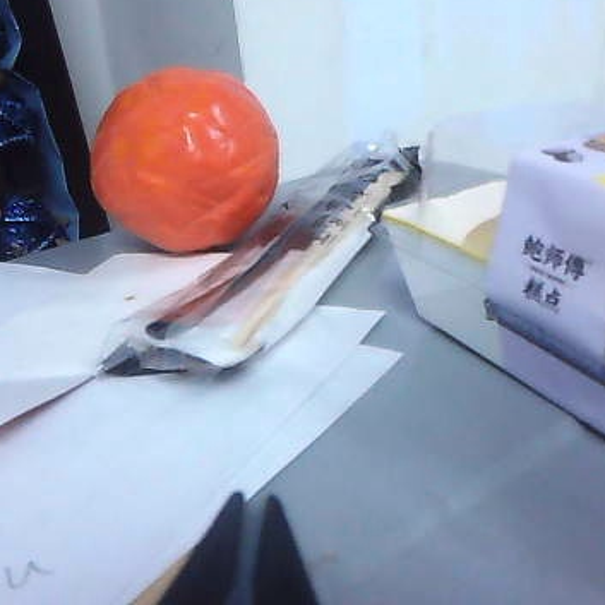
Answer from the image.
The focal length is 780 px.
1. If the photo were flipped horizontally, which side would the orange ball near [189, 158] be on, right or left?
right
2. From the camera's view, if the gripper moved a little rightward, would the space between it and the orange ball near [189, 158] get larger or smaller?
larger
